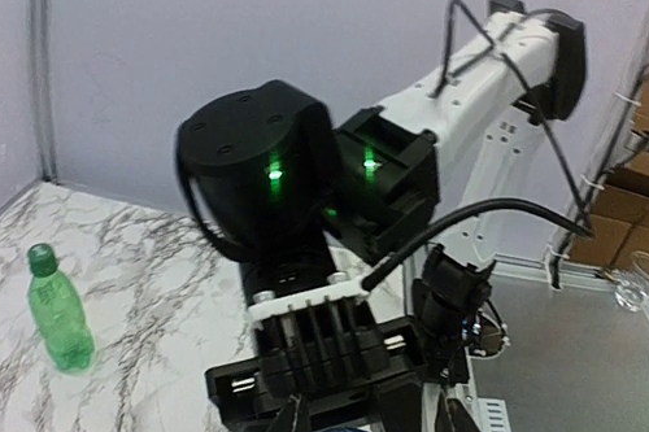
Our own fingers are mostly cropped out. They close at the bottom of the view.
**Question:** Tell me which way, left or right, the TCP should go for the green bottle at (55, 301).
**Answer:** Left.

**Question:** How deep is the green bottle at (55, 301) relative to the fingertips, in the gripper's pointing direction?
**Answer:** 21.3cm.

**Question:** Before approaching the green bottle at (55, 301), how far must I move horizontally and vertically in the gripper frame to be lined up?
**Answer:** 32.0cm left / 16.1cm down.

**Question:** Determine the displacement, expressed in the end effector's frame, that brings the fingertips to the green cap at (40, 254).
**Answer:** 31.6cm left / 10.6cm down / 21.6cm forward.

